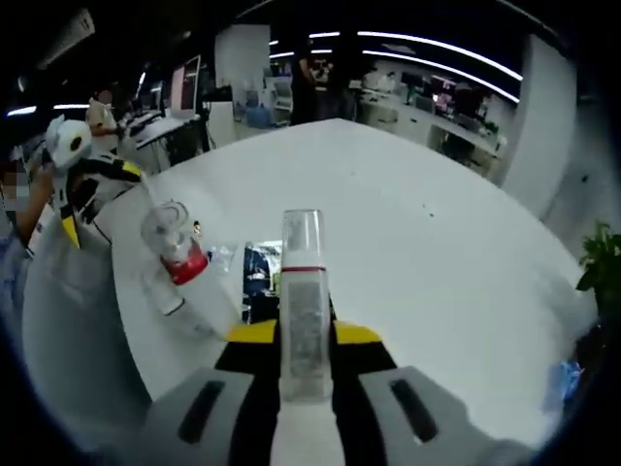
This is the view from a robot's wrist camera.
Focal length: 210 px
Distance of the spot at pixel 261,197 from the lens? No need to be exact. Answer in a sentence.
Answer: The spot at pixel 261,197 sits about 42 cm away.
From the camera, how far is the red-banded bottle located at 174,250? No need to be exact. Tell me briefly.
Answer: About 12 cm from the camera.
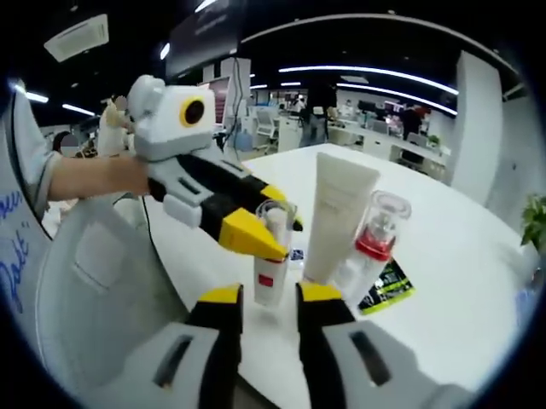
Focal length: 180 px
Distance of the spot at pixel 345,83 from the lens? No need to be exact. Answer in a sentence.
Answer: The spot at pixel 345,83 sits about 412 cm away.
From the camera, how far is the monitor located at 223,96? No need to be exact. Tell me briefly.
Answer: About 61 cm from the camera.
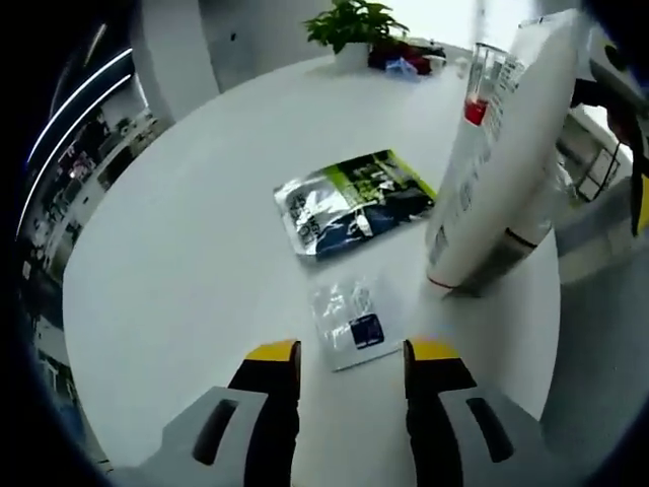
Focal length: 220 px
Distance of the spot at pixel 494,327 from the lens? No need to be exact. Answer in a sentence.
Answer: The spot at pixel 494,327 sits about 14 cm away.
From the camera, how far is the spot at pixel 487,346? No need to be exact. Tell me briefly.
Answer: About 13 cm from the camera.
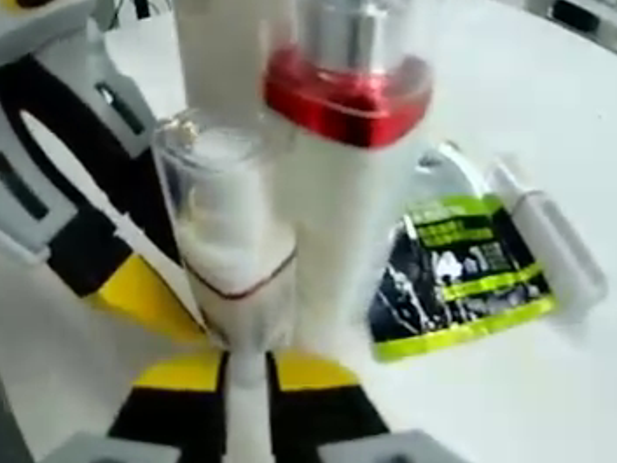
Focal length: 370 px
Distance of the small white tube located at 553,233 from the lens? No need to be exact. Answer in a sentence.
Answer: The small white tube located at 553,233 sits about 19 cm away.
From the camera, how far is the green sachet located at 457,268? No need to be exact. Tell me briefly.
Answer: About 20 cm from the camera.
